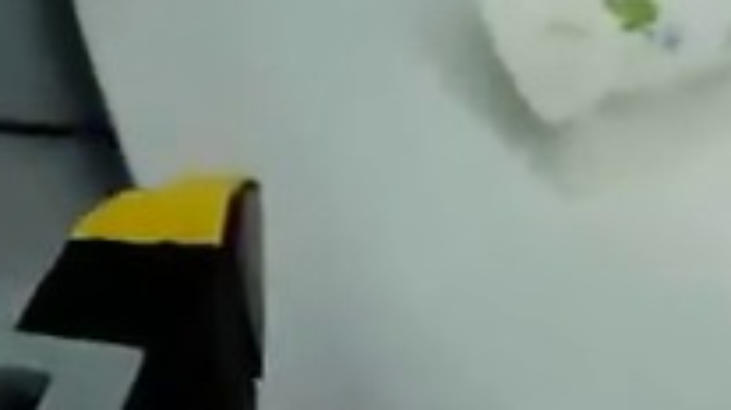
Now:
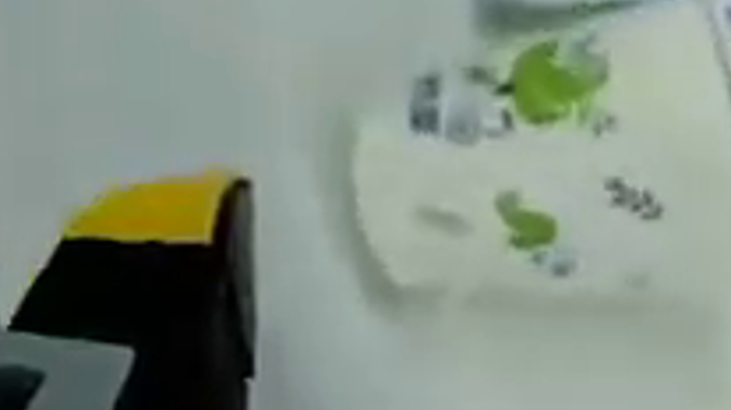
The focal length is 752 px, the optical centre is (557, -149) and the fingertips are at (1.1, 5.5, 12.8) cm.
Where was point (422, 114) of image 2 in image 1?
out of view
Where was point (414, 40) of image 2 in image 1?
out of view
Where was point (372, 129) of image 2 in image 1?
out of view
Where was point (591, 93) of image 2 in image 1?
out of view
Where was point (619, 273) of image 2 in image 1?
[718, 29]
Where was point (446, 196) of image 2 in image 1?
[563, 6]
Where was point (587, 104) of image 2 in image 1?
out of view
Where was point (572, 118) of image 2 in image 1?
out of view
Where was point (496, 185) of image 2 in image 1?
out of view
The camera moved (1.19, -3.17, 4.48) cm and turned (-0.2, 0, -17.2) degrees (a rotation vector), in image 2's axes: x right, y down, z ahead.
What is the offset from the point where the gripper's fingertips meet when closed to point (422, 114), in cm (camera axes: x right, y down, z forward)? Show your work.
In image 1: out of view, so can't triangulate
Estimated depth ≈ 14.7 cm
Right of the camera ≈ -2.8 cm
Down from the camera ≈ 5.5 cm
From the fingertips = (right, down, depth) - fingertips = (-2.8, 5.5, 14.7) - (1.1, 5.5, 12.8) = (-3.9, 0.0, 1.9) cm
Between the fingers? no
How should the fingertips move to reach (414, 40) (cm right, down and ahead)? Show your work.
In image 1: out of view, so can't triangulate
Estimated depth ≈ 21.8 cm
Right of the camera ≈ -4.3 cm
Down from the camera ≈ 5.7 cm
From the fingertips = (right, down, depth) - fingertips = (-4.3, 5.7, 21.8) - (1.1, 5.5, 12.8) = (-5.4, 0.2, 9.0) cm
Between the fingers? no
